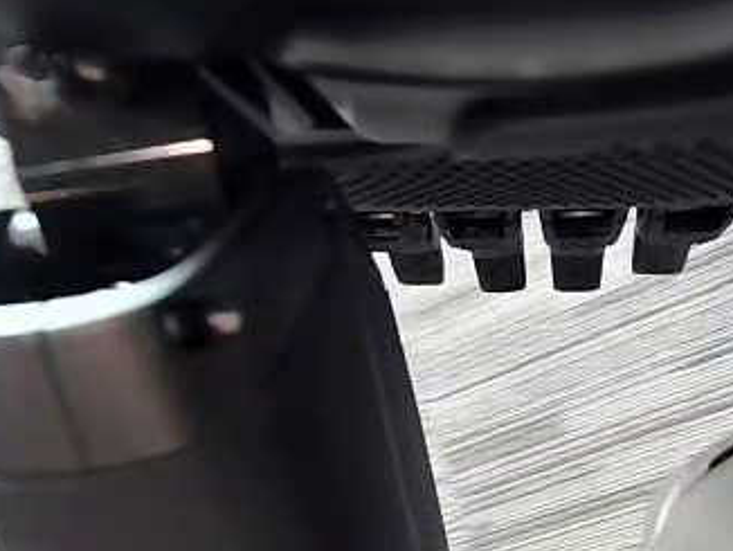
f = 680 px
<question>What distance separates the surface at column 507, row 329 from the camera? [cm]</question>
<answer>The camera is 69.4 cm from the surface at column 507, row 329.</answer>
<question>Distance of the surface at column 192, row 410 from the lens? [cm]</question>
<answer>Maybe 5.2 cm.</answer>
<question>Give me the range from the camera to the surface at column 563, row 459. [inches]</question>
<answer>About 24.7 in.</answer>
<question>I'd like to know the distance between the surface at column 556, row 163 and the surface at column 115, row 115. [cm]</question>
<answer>Around 4.1 cm.</answer>
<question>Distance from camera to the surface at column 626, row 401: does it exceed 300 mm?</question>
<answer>Yes</answer>
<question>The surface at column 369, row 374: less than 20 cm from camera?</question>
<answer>Yes</answer>
